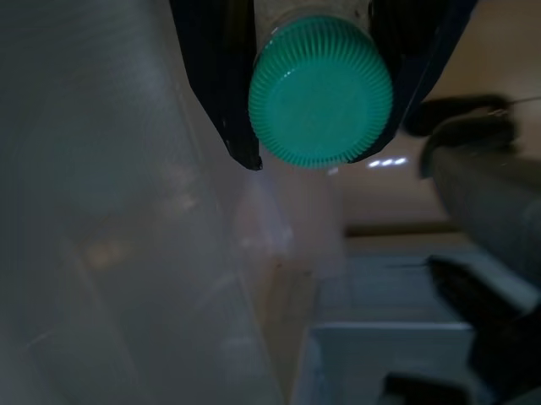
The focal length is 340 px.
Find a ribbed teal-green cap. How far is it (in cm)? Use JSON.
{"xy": [320, 92], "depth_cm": 6.7}
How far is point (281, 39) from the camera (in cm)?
6.6
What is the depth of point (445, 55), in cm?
7.1
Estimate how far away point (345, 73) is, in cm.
6.5
